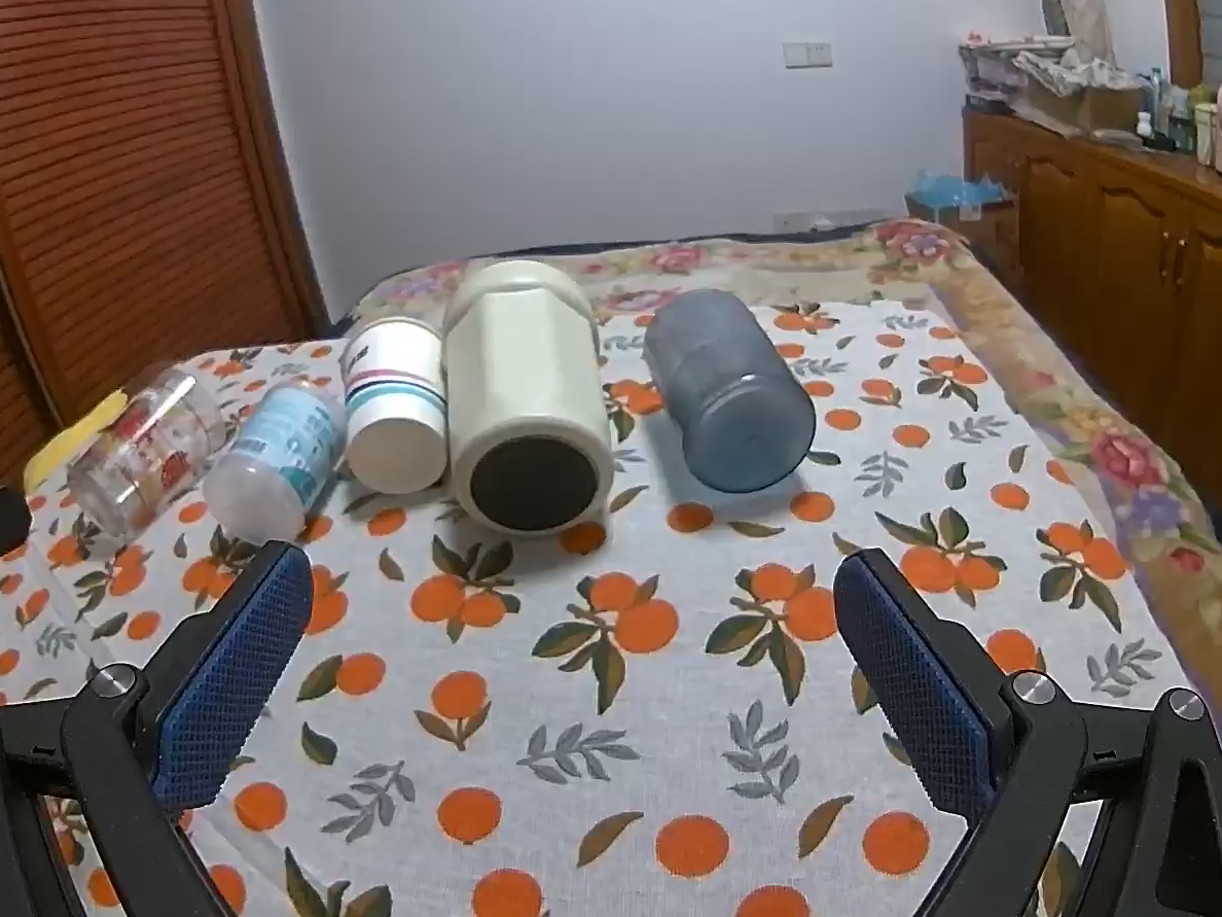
### What is the depth of the blue tumbler at (735, 401) relative to the louvered wooden wardrobe at (78, 239), as seen from the camera: farther or closer?
A. closer
B. farther
A

### Given that the louvered wooden wardrobe at (78, 239) won't move, must the blue tumbler at (735, 401) go left or right to reach it?
A. right
B. left
B

### Is the blue tumbler at (735, 401) too wide to fit in a gripper that opens to 10 centimetres?
A. Yes
B. No
B

### With respect to the picture, does the louvered wooden wardrobe at (78, 239) head down or up to reach the blue tumbler at (735, 401)?
A. up
B. down
B

